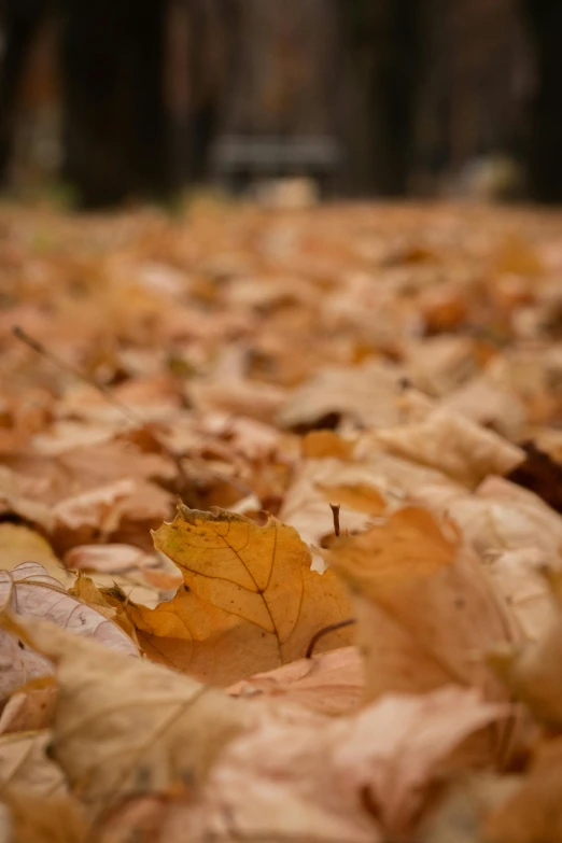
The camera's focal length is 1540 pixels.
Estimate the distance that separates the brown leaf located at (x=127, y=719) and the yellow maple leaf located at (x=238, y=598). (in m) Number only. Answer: 0.123
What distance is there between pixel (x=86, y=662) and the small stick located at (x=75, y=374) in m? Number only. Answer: 0.414
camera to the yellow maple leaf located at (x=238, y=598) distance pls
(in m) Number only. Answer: 0.647
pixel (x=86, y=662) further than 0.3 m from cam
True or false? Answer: True
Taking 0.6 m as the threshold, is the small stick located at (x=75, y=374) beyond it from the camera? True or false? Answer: True
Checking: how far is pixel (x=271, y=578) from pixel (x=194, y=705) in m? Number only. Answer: 0.112
